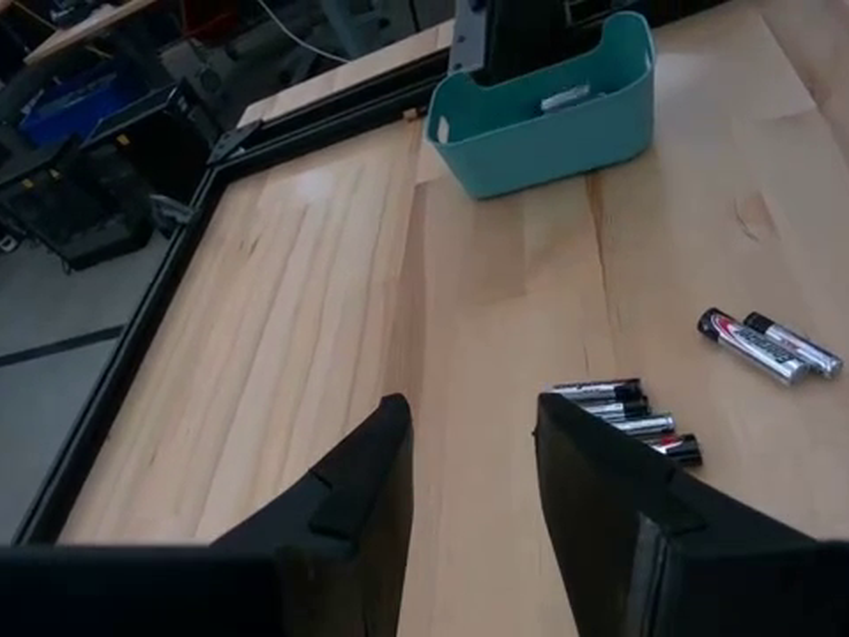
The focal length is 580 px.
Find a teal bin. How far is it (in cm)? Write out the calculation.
Pixel: (510, 147)
Opposite edges: (441, 154), (651, 75)
Span in pixels = sqrt((651 - 441)^2 + (154 - 75)^2) = 224 px
Physical span ≈ 13.6 cm
Distance from the camera = focal length * physical span / span in pixels = 580 * 13.6 / 224 = 35.2 cm
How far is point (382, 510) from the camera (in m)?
0.07
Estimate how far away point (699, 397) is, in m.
0.27
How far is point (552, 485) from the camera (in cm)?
9.2
